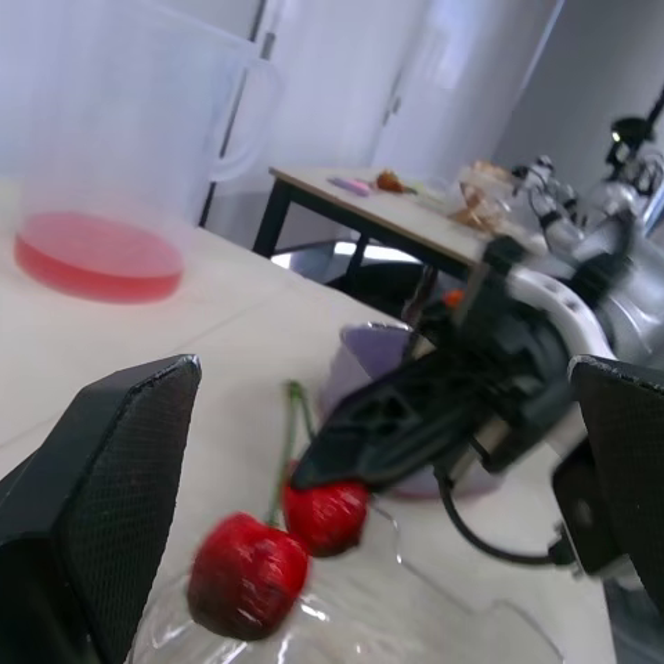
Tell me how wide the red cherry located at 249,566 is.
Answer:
About 0.9 in.
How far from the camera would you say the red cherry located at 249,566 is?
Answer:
About 4.5 in.
